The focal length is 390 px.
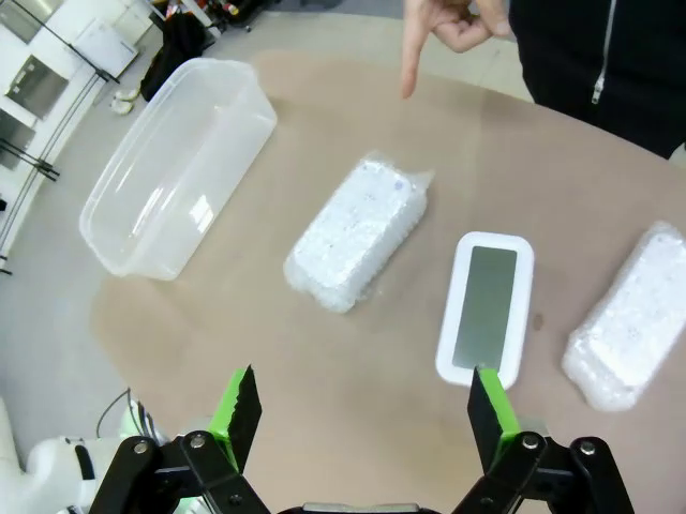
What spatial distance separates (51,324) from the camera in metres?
2.15

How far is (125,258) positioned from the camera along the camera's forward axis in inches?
20.00

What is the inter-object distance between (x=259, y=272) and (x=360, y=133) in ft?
0.71

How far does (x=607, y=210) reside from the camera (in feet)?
1.10

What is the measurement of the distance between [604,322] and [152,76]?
2.88 m

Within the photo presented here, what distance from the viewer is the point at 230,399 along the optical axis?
0.378ft

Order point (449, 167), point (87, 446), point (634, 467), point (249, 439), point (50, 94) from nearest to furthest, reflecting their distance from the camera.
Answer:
point (249, 439) < point (634, 467) < point (449, 167) < point (87, 446) < point (50, 94)

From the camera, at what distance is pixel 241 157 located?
50.4 cm

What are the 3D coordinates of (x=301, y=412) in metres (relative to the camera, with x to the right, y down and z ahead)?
(-0.045, 0.157, 0.396)

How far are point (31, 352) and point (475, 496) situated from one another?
3242 mm

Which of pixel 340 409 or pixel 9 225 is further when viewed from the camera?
pixel 9 225

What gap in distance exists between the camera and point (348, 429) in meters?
0.37

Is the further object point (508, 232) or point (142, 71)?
point (142, 71)

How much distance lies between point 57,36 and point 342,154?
3.70m

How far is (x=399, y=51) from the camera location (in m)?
1.69

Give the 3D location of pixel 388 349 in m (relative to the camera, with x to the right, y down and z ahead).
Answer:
(0.045, 0.084, 0.383)

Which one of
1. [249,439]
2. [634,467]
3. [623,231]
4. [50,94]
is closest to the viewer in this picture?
[249,439]

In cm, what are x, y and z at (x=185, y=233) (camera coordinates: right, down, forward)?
(-20.9, -4.3, 48.8)

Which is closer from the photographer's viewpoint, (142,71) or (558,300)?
(558,300)

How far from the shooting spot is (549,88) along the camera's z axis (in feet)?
1.61

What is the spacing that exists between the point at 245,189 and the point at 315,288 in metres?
0.22

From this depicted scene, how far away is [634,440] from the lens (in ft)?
0.86

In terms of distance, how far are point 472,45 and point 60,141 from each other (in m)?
4.00
